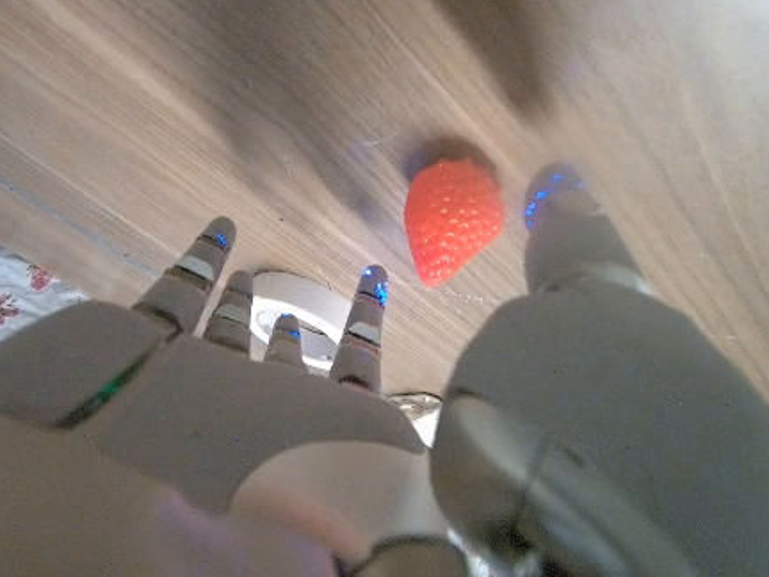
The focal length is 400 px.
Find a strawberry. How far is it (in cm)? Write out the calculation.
Pixel: (449, 218)
Edge pixels: (410, 246), (492, 175)
Size in the image = sqrt((492 - 410)^2 + (246 - 175)^2) = 108 px
Physical size: about 4.0 cm
Distance from the camera = focal length * physical size / size in the image = 400 * 4.0 / 108 = 14.8 cm
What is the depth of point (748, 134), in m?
0.122
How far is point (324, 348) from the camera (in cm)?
36.7
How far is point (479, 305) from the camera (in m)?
0.247
